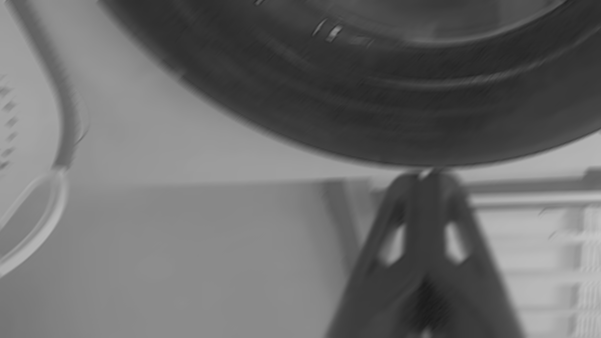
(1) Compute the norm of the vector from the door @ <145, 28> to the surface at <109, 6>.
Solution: 3.1 cm
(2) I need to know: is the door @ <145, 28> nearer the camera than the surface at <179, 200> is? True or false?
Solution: true
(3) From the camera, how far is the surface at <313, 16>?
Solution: 47.5 cm
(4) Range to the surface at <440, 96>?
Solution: 45.6 cm
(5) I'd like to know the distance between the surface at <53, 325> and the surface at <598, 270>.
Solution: 156.7 cm
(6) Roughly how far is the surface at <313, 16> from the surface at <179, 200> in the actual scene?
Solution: 63.2 cm
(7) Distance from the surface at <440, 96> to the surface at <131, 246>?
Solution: 60.1 cm
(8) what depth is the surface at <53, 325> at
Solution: 75.3 cm
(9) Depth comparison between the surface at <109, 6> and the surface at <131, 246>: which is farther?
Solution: the surface at <131, 246>
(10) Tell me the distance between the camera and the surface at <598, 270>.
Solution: 169.9 cm
